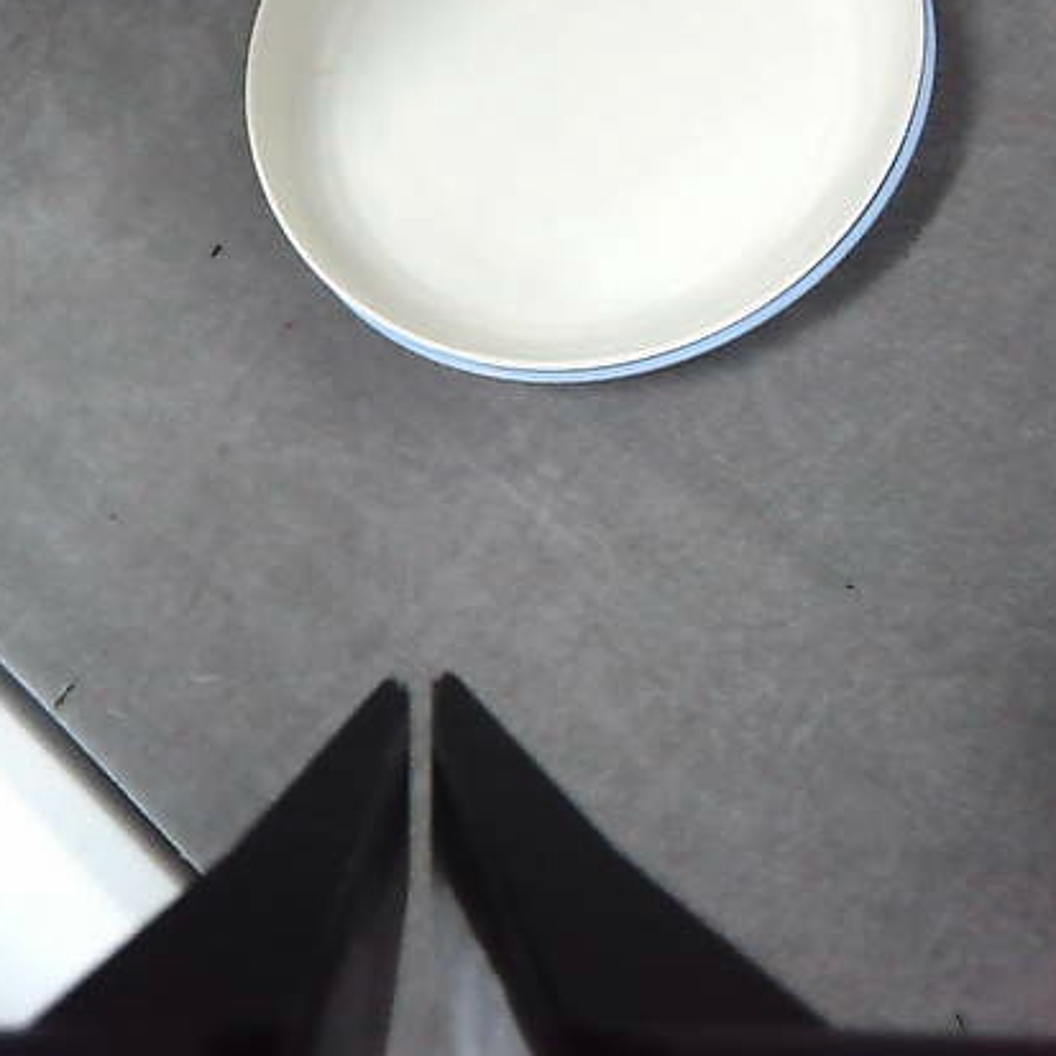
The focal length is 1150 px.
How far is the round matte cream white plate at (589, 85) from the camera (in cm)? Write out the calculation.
True size ≈ 20.4 cm
Opposite edges: (249, 104), (926, 104)
Size in the image = 926 - 249 = 677 px
Distance from the camera = focal length * true size / size in the image = 1150 * 20.4 / 677 = 34.7 cm
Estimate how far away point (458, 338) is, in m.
0.346
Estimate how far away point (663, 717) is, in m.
0.313
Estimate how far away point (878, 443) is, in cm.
31.6
